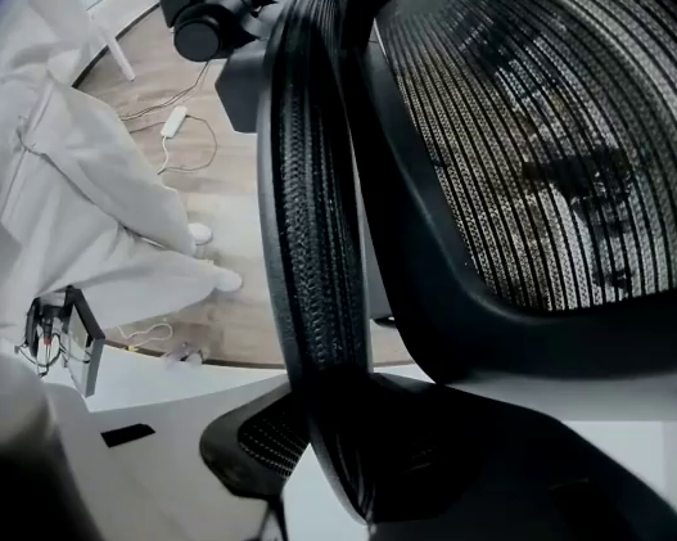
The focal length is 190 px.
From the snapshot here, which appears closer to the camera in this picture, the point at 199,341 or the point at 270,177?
the point at 270,177

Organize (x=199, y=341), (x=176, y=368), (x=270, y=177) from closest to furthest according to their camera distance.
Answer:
(x=270, y=177)
(x=176, y=368)
(x=199, y=341)

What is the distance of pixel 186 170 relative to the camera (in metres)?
0.847

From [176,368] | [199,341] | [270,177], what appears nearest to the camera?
[270,177]

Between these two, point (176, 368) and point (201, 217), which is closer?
point (176, 368)

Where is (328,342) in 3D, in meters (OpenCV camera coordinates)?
(-0.004, 0.029, 0.075)

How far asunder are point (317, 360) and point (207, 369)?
94.4cm

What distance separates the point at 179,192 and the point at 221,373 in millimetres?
935

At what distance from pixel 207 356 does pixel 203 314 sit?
8.16 inches

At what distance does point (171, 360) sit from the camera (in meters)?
0.679

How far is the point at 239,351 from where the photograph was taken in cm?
85.3

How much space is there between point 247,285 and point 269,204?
0.935m

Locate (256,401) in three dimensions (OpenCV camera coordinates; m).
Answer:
(-0.031, 0.049, 0.062)

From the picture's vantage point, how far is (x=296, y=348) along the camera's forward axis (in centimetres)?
7.2

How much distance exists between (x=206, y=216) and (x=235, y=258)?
0.277 m

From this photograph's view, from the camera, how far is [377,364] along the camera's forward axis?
3.292 feet

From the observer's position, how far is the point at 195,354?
713 millimetres

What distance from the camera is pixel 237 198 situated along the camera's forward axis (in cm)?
91.3

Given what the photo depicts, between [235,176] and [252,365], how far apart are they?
978mm

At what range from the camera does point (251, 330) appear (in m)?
0.879

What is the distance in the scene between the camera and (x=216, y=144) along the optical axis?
0.896 meters

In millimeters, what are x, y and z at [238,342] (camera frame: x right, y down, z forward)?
(-491, 349, 857)
